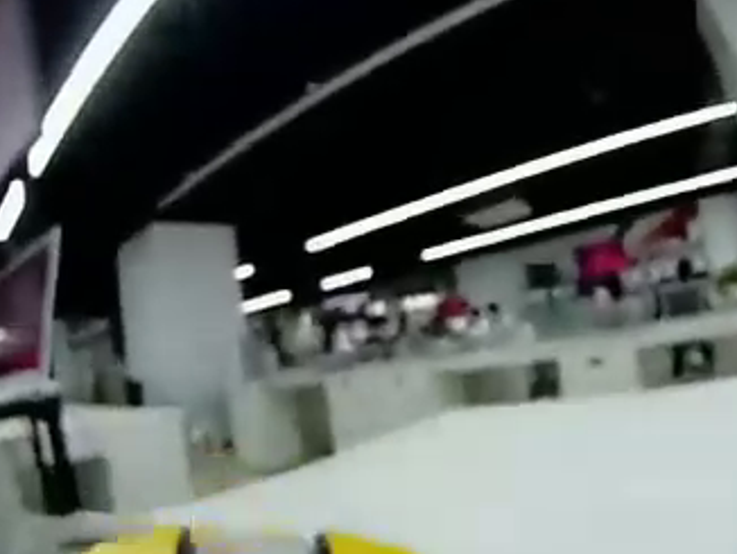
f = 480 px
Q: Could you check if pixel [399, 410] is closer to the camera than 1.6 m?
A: No.
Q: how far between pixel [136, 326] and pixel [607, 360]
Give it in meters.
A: 4.186
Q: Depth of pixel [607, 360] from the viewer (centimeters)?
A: 206.9
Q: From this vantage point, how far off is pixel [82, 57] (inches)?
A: 78.6
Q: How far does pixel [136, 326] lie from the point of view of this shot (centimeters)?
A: 441.0
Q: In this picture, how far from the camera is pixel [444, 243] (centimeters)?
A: 529.4
